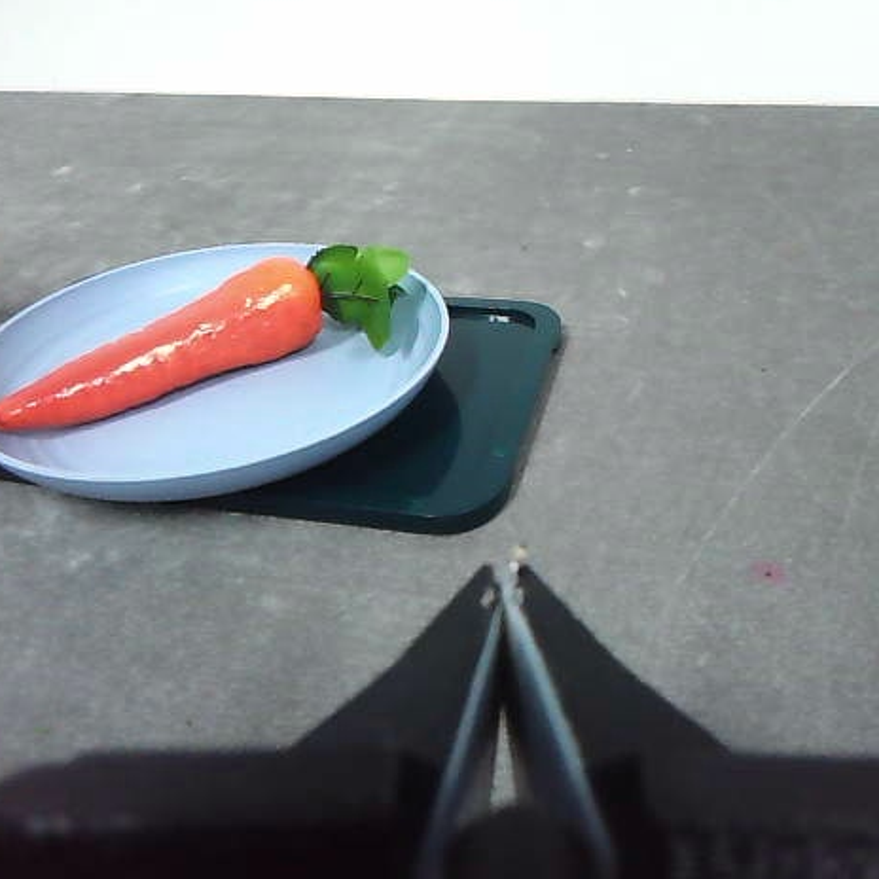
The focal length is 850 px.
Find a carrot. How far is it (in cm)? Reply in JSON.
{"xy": [258, 319], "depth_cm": 36.9}
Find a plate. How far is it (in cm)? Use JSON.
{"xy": [254, 425], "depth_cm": 35.3}
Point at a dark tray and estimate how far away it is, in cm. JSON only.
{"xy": [436, 472], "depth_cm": 32.6}
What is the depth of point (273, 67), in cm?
76.8
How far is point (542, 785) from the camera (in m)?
0.094
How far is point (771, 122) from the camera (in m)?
0.665
